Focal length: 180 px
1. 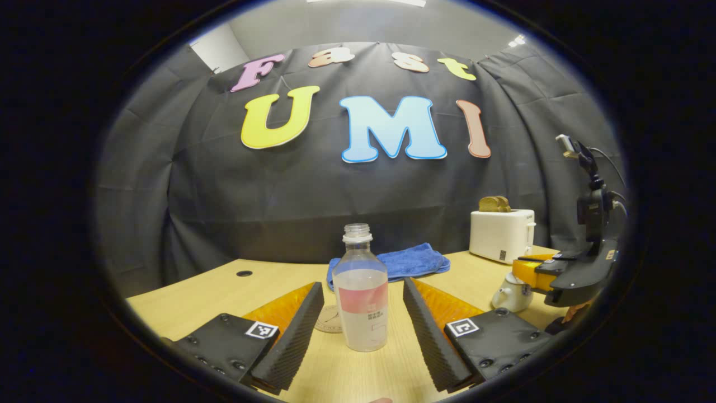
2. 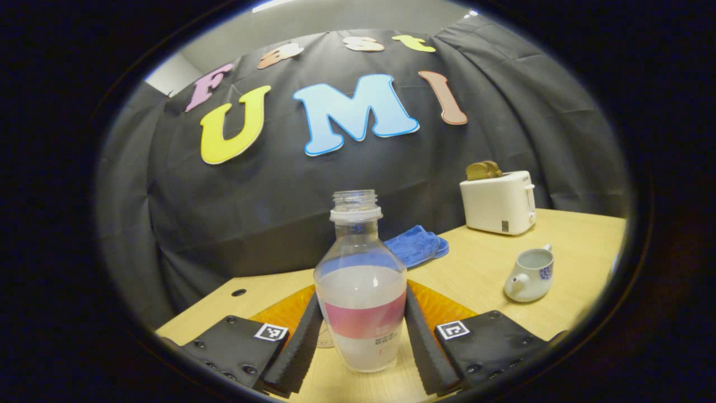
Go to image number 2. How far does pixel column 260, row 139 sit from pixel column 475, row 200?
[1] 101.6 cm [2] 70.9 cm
2
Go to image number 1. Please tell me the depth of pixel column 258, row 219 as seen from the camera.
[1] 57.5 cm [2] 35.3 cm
1
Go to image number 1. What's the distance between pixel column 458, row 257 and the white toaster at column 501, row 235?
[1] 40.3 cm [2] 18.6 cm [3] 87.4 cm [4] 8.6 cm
2
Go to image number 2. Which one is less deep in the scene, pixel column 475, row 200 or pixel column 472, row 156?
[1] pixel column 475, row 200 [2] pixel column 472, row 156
1
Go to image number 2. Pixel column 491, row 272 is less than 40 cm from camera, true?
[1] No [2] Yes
2
